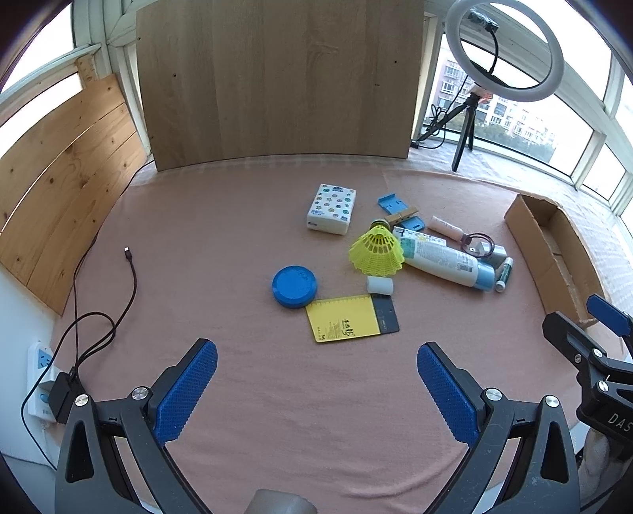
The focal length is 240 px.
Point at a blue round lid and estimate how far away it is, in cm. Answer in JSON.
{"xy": [293, 282], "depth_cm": 26.6}
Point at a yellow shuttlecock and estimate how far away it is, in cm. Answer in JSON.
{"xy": [376, 252], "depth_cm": 27.0}
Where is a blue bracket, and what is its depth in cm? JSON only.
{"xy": [392, 204], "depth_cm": 35.7}
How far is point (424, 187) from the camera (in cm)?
39.5
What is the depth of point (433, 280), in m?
0.287
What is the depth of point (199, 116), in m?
0.360
